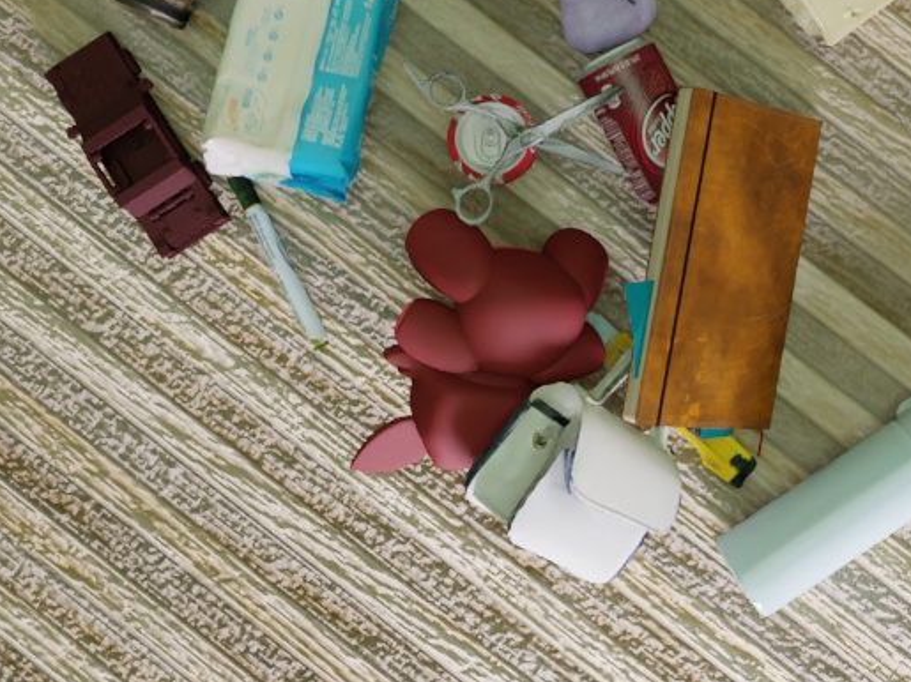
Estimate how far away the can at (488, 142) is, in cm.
117.0
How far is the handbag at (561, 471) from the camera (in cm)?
113.7
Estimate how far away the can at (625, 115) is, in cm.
118.8
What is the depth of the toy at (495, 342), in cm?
115.7
